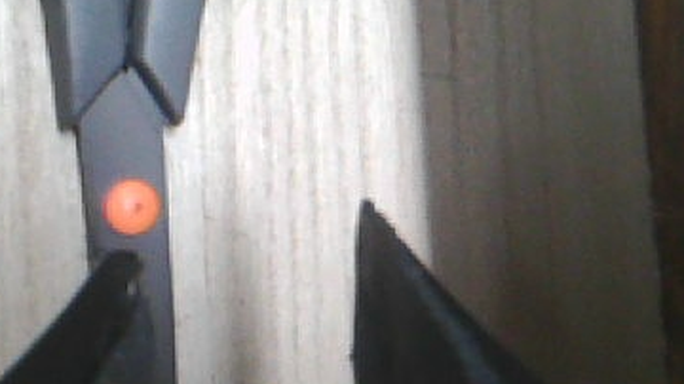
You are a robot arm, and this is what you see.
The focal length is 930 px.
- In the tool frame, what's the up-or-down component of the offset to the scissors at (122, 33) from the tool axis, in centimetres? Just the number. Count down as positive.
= -1.6
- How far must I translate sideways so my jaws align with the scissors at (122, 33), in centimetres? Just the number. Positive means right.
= -2.5
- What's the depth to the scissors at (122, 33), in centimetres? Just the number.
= 16.8
